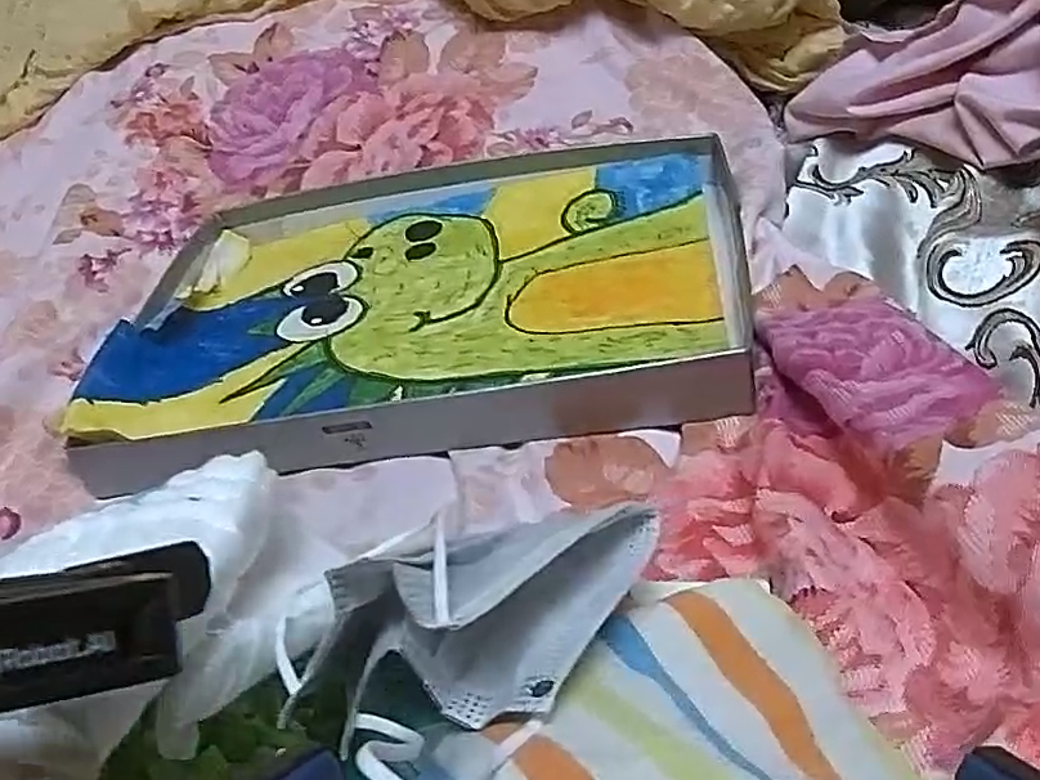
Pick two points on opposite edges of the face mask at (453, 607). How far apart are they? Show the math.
Physical size ≈ 5.5 cm
Edge pixels: (375, 554), (563, 681)
Apparent size = sqrt((563 - 375)^2 + (681 - 554)^2) = 227 px
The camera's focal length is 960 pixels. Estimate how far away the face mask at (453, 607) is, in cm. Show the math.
Distance from the camera = focal length * physical size / apparent size = 960 * 5.5 / 227 = 23.3 cm
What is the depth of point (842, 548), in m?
0.356
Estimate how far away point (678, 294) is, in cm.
50.2
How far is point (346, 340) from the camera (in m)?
0.518
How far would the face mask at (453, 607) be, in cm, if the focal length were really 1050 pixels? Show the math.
Distance from the camera = focal length * physical size / apparent size = 1050 * 5.5 / 227 = 25.4 cm
